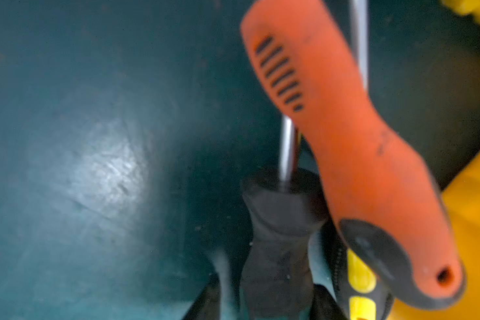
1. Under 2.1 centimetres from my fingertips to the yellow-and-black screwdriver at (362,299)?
No
